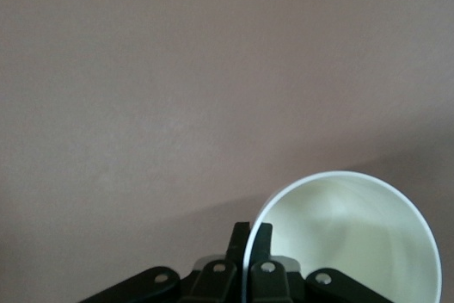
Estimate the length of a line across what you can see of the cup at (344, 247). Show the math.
Actual span: about 8.2 cm
Edge pixels: (245, 251), (436, 245)
Span in the image = sqrt((436 - 245)^2 + (251 - 245)^2) = 191 px
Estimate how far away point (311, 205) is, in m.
0.199
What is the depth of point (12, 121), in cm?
26.8
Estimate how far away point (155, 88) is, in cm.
26.7
